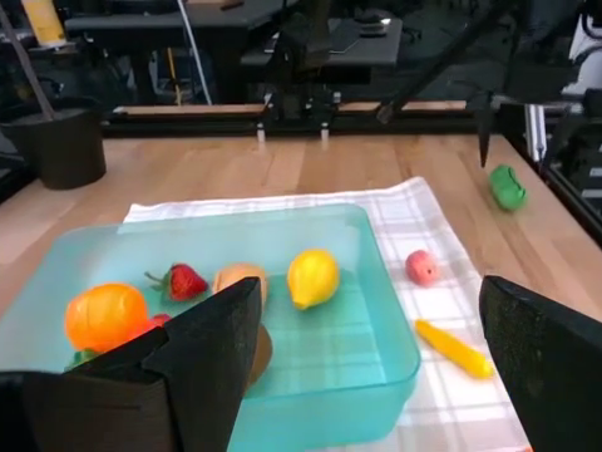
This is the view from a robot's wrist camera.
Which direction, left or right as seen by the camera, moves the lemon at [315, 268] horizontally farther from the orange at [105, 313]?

right

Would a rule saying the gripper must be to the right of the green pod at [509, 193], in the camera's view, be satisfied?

no

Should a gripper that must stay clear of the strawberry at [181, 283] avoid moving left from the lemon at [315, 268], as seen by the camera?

yes

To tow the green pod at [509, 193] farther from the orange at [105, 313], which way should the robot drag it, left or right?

right

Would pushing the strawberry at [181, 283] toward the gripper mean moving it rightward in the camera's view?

yes

